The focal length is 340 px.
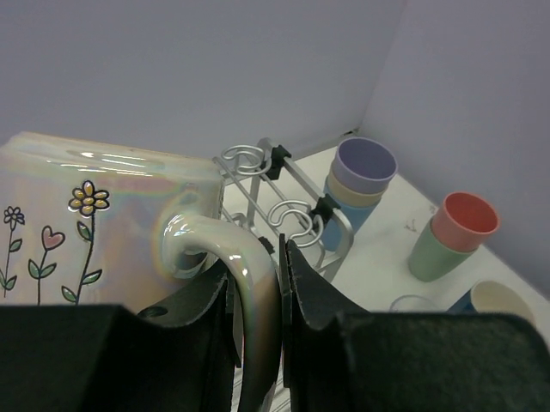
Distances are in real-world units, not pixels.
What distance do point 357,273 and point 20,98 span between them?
1.712 ft

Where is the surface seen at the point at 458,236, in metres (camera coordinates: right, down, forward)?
(0.247, 0.038, 0.461)

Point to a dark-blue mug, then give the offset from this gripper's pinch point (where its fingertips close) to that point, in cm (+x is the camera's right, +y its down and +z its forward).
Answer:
(498, 300), offset (29.3, 9.6, 28.4)

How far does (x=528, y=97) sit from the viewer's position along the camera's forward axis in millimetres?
541

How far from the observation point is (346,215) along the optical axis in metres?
0.493

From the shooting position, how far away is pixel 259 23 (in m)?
0.496

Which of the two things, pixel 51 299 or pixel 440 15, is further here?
pixel 440 15

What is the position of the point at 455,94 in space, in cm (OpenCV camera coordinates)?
(33.6, -21.9, 63.8)

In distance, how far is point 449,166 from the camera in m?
0.697

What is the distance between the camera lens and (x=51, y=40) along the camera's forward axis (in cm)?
36.3

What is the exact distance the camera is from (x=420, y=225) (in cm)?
65.7

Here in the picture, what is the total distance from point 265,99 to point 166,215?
534mm

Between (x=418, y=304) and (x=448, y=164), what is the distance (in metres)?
0.323

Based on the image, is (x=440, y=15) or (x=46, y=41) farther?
(x=440, y=15)

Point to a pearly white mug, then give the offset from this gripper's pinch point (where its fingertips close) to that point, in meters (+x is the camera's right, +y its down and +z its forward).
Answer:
[95, 215], offset (-0.051, -0.022, -0.041)

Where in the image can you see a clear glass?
(412, 302)

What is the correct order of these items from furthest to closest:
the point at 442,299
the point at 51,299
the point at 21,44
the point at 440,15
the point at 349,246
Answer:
the point at 440,15
the point at 442,299
the point at 21,44
the point at 349,246
the point at 51,299

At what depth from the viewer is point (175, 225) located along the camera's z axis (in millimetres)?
111

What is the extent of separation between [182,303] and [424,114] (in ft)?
2.434

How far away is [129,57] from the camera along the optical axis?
1.383 ft
